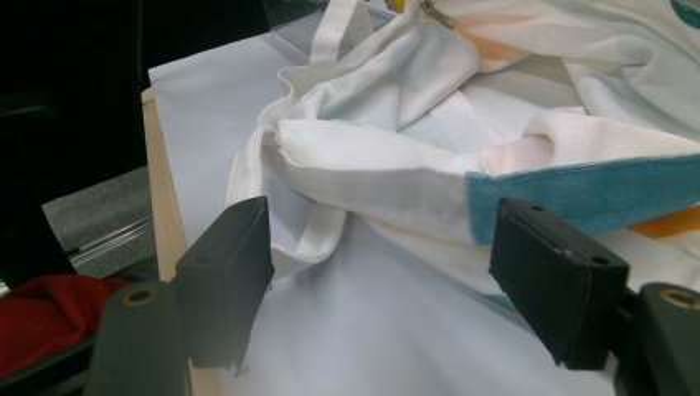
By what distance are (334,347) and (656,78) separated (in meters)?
0.227

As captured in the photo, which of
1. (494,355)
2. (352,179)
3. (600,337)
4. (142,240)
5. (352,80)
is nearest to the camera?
(600,337)

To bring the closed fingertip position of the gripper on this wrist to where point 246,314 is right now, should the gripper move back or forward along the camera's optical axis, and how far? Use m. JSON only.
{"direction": "back", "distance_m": 0.031}

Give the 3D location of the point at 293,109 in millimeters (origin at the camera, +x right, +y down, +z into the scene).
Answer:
(-40, -62, 253)

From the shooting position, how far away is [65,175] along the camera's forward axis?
1.302 m

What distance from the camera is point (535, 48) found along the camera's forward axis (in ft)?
0.893

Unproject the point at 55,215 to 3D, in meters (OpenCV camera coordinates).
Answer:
(-1.200, 0.073, 1.452)

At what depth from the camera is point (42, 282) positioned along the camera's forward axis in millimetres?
311

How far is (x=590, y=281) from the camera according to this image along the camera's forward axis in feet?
0.225

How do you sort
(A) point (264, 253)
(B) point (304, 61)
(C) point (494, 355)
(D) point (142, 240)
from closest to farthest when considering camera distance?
1. (A) point (264, 253)
2. (C) point (494, 355)
3. (B) point (304, 61)
4. (D) point (142, 240)

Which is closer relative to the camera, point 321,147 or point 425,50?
point 321,147

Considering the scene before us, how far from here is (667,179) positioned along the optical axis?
127 mm

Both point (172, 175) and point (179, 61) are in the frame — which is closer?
point (172, 175)

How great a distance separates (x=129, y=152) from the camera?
133.0cm

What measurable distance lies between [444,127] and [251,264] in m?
0.220

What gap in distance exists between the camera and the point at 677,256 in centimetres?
15.8

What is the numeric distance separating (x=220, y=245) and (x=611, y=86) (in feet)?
0.840

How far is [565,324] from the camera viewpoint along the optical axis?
0.075m

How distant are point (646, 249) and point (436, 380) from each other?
0.114 metres

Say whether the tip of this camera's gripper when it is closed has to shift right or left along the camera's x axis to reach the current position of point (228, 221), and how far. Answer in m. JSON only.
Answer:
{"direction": "left", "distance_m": 0.038}

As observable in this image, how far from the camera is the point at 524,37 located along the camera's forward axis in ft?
0.914

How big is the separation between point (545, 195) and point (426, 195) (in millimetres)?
47

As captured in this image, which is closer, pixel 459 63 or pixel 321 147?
pixel 321 147

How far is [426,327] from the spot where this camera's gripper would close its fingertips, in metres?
0.080

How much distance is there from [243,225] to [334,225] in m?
0.125

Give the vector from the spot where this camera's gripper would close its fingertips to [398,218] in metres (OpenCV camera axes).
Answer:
(0.015, 0.004, 0.064)

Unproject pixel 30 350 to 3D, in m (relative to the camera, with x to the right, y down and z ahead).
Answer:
(-0.211, 0.102, 0.237)
